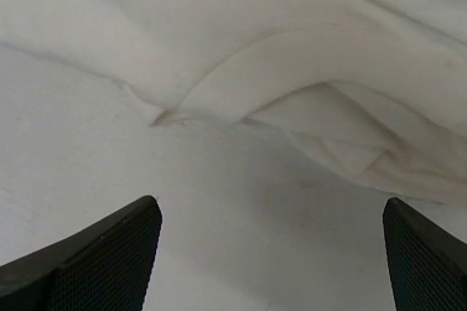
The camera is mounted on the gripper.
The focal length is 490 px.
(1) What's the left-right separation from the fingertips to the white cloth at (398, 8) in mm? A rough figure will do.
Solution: 48 millimetres to the right
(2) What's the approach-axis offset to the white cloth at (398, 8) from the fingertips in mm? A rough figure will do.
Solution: around 82 millimetres
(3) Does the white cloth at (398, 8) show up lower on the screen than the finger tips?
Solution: no
